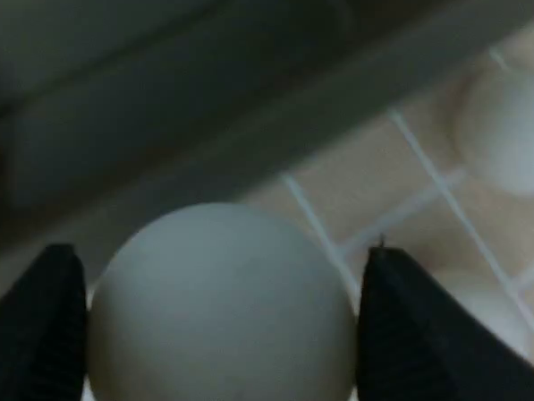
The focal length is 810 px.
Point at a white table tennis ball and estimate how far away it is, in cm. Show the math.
Location: (221, 321)
Opposite edges: (90, 311), (352, 311)
Apparent span = 352 − 90 = 262 px
Physical span ≈ 3.5 cm
Depth = focal length × physical span / apparent span = 810 × 3.5 / 262 = 10.8 cm
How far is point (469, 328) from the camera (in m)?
0.092
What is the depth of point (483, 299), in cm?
26.0
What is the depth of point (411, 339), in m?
0.089
